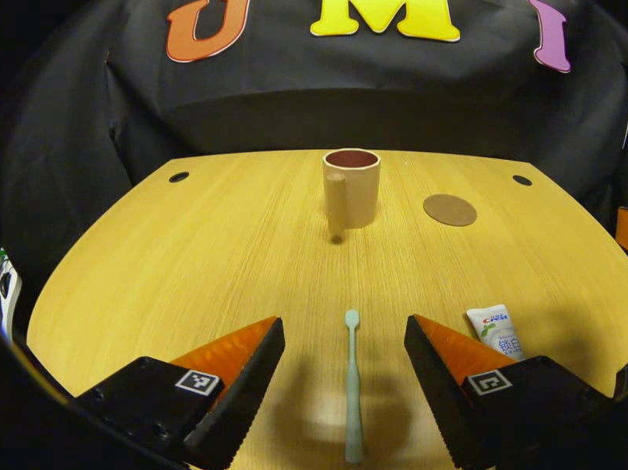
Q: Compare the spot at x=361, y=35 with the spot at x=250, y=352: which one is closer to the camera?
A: The spot at x=250, y=352, by the look of it.
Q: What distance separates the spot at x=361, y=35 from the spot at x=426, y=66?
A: Roughly 15.8 cm.
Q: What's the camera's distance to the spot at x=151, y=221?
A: It's about 36.5 cm away.
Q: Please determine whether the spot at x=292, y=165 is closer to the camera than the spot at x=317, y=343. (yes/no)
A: No
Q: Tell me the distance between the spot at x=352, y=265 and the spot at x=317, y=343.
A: It comes to 10.8 cm.
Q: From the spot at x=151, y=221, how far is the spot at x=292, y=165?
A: 30.4 cm or so.
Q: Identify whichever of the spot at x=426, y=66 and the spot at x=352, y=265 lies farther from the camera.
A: That's the spot at x=426, y=66.
